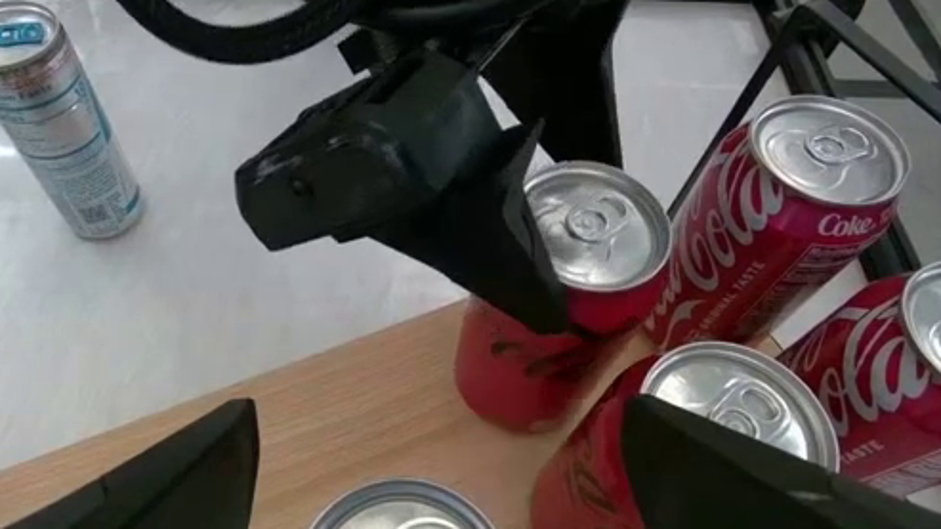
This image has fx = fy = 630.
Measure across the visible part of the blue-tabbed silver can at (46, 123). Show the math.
Actual span ~ 5.1 cm
Endpoints: (15, 144), (94, 91)
Span in pixels = sqrt((94 - 15)**2 + (144 - 91)**2) = 95 px
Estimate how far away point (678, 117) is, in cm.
47.0
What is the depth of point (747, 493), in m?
0.08
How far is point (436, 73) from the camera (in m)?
0.13
